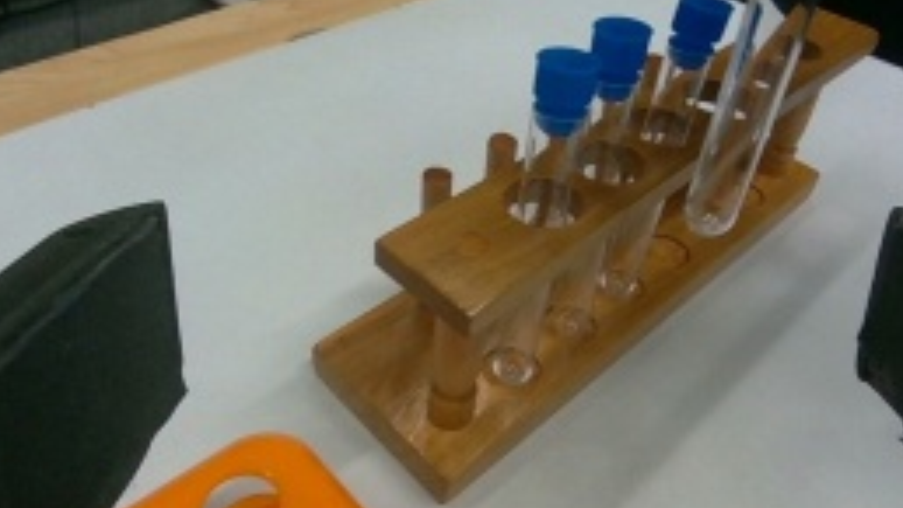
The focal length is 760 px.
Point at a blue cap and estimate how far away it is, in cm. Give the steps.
Location: (565, 61)
Endpoints: (567, 47), (567, 134)
Size in the image = 134 − 47 = 87 px
Real size ≈ 2.3 cm
Depth = focal length × real size ÷ size in the image = 760 × 2.3 ÷ 87 = 20.1 cm
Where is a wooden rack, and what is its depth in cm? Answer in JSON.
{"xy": [470, 261], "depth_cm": 19.1}
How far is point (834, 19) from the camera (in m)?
0.317
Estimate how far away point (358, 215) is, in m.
0.333
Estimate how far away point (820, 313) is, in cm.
30.4
